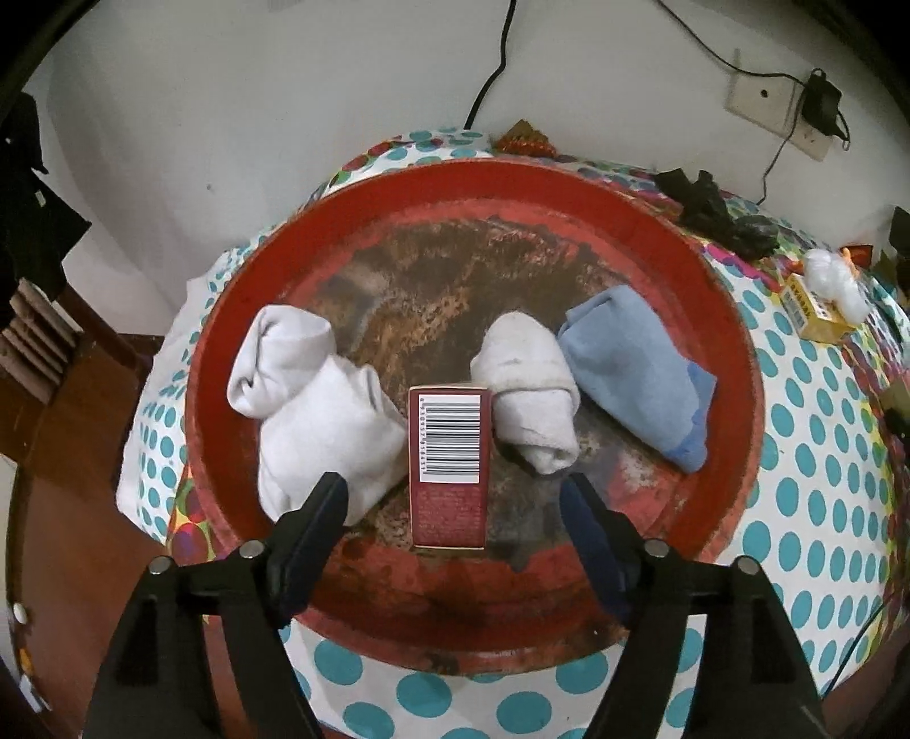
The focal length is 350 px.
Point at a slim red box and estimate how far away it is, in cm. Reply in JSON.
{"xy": [450, 422], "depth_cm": 11.7}
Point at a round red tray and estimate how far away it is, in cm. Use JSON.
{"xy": [412, 260], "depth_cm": 23.6}
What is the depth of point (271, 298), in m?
0.225
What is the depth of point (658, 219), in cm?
19.6
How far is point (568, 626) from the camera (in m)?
0.099
